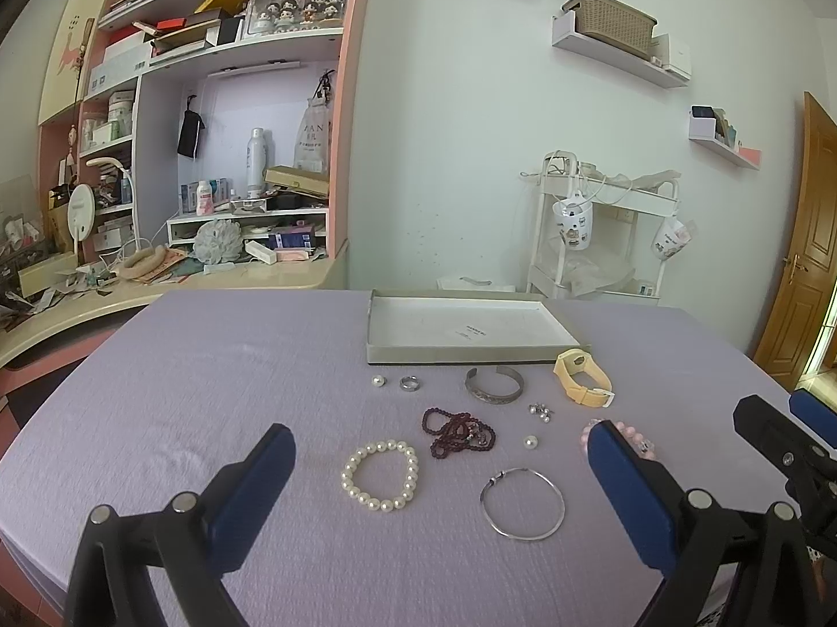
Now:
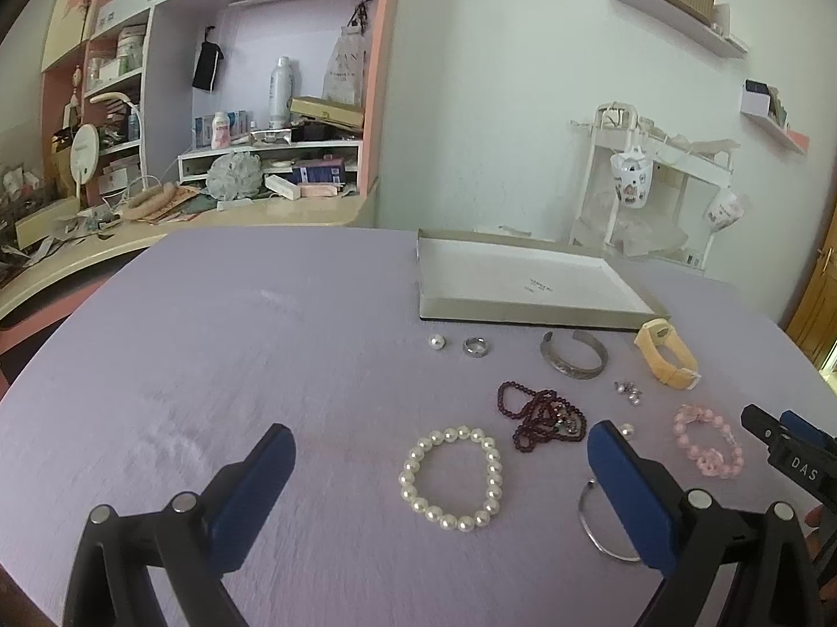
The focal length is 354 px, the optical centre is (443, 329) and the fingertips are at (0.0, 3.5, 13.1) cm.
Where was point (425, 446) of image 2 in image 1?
[361, 454]
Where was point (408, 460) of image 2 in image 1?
[348, 462]
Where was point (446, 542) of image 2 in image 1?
[373, 519]
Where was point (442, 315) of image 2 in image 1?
[385, 360]
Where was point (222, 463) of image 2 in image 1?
[221, 465]
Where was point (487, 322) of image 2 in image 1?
[422, 364]
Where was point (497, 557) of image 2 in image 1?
[410, 530]
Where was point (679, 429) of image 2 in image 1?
[585, 439]
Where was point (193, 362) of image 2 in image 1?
[192, 400]
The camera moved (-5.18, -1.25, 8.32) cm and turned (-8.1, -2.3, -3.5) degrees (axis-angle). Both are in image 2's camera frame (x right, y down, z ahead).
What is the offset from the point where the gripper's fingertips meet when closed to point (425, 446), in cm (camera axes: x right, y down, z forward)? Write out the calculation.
Same point in image 1: (361, 454)
Lens distortion: too large to triangulate
Depth by eye ≈ 21.7 cm
Right of the camera ≈ -1.2 cm
Down from the camera ≈ 7.5 cm
From the fingertips = (right, down, depth) - fingertips = (-1.2, 7.5, 21.7) - (0.0, 3.5, 13.1) = (-1.2, 4.0, 8.6) cm
Between the fingers? no
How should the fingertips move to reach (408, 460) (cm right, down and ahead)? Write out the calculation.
Same point in image 1: (348, 462)
Lens distortion: too large to triangulate
Depth by eye ≈ 20.5 cm
Right of the camera ≈ -2.1 cm
Down from the camera ≈ 8.0 cm
From the fingertips = (right, down, depth) - fingertips = (-2.1, 8.0, 20.5) - (0.0, 3.5, 13.1) = (-2.1, 4.5, 7.4) cm
Between the fingers? no
